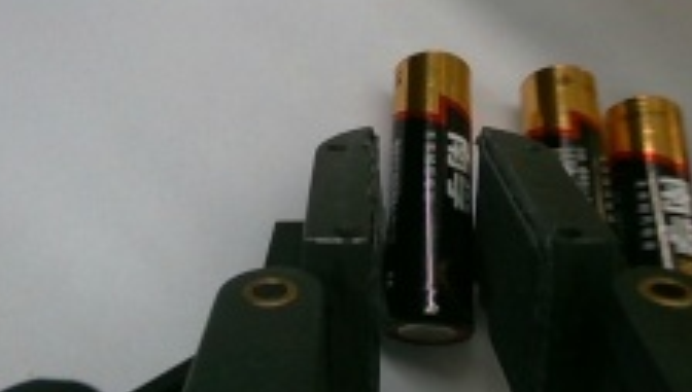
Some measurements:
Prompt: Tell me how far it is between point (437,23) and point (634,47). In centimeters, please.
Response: 4 centimeters

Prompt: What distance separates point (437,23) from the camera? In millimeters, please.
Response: 139 millimeters

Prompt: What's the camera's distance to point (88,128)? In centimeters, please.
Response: 12 centimeters

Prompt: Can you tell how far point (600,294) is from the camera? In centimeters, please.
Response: 7 centimeters

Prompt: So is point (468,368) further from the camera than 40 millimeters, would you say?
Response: Yes

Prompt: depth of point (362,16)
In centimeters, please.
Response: 14 centimeters

